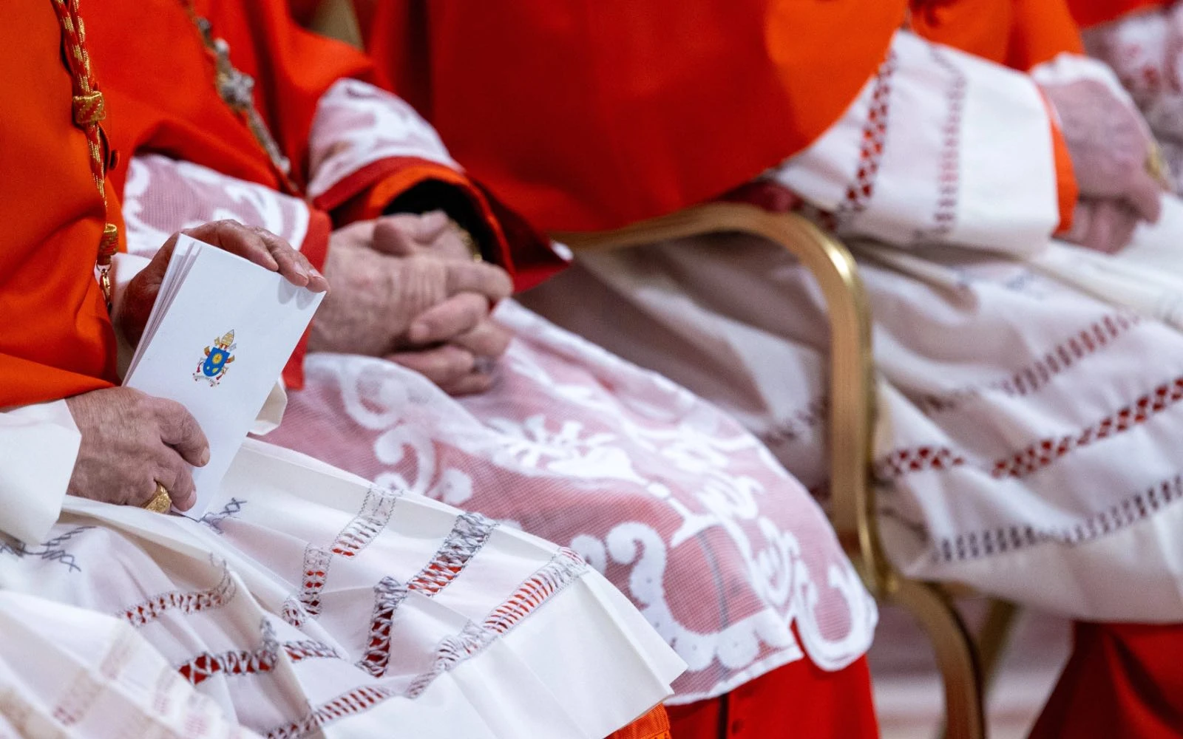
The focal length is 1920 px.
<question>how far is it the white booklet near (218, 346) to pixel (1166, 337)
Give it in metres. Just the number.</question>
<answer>1.07</answer>
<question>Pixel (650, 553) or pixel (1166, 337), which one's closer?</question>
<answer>pixel (650, 553)</answer>
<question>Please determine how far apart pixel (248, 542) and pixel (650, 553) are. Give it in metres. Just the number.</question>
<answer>0.35</answer>
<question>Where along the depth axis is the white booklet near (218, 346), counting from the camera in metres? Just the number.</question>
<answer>1.38</answer>
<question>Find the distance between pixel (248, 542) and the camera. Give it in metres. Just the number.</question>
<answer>1.42</answer>
